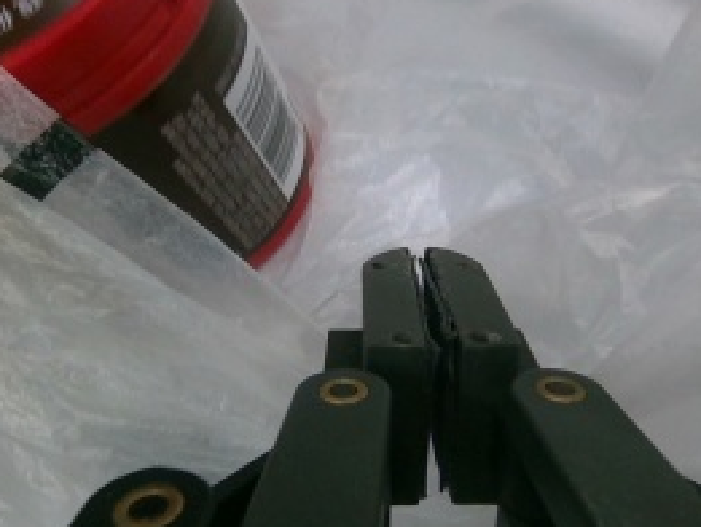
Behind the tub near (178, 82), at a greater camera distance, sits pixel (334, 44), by 2.8 in.
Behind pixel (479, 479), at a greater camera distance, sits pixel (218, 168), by 1.5 in.
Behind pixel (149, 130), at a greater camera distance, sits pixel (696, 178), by 1.1 in.
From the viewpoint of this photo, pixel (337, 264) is 5.5 in away.
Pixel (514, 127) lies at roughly 5.6 in from the camera.
